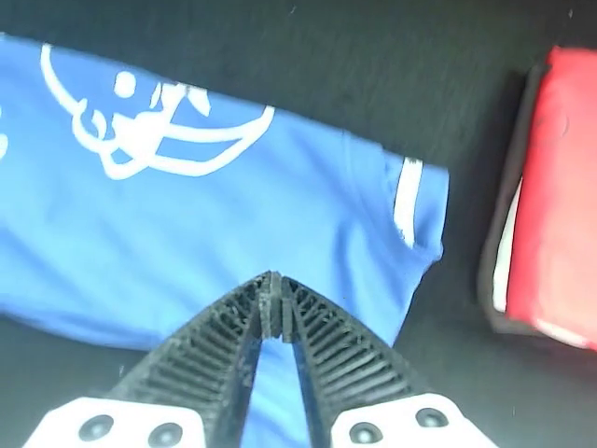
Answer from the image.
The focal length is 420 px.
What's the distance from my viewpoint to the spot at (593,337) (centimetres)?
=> Approximately 20.3 centimetres
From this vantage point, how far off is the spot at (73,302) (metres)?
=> Approximately 0.267 metres
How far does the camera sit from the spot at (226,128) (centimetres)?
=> Approximately 26.4 centimetres
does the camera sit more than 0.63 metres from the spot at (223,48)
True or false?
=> False
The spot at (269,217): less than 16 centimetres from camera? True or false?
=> False
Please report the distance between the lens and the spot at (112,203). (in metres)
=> Approximately 0.266 metres
